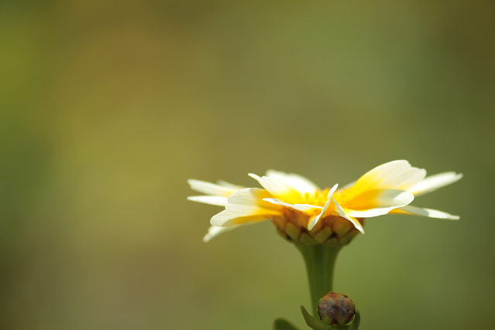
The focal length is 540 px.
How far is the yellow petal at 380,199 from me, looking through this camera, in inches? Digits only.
4.4
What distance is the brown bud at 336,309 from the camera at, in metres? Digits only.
0.098
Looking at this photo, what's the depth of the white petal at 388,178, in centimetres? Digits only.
11.3
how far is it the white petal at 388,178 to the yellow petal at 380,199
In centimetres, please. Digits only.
0.5
